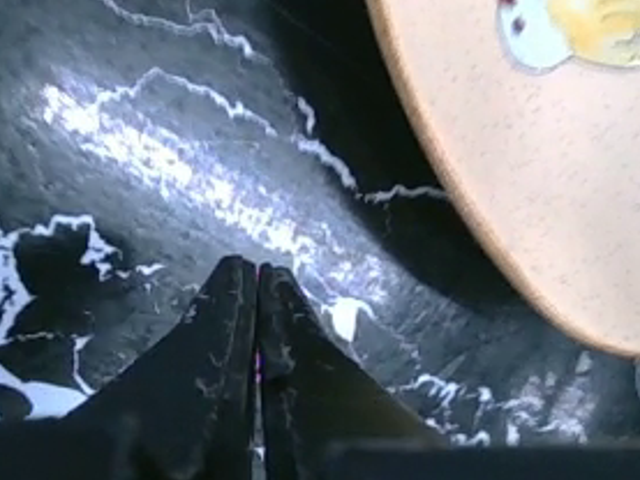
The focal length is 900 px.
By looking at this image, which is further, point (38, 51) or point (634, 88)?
point (634, 88)

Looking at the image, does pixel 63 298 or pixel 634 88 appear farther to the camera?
pixel 634 88

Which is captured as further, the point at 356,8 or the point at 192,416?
the point at 356,8

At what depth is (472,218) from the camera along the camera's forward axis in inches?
7.87

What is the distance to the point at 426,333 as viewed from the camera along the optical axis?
21.5cm

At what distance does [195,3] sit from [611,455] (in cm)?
15.8

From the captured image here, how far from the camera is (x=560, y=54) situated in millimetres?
214

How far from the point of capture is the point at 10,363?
170mm

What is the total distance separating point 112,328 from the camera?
17.9 cm

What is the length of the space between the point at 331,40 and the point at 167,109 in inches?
1.59

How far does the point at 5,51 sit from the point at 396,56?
77 millimetres

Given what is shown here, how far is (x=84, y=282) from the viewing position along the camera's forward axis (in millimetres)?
175

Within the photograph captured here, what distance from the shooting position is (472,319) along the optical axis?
222mm

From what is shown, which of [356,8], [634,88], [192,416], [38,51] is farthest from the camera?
[634,88]

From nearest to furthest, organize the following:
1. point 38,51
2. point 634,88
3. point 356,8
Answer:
point 38,51, point 356,8, point 634,88

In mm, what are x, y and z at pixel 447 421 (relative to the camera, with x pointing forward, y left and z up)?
(86, -12, -17)

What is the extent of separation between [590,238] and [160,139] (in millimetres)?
105

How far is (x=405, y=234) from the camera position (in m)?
0.210

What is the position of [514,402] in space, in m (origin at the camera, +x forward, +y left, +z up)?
(0.231, -0.048, -0.040)

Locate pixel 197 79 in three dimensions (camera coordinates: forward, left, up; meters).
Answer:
(0.181, 0.025, 0.033)

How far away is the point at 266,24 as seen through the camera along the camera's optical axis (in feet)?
0.612

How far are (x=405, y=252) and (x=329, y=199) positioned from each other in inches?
0.95

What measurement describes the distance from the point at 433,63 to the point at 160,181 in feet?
0.209
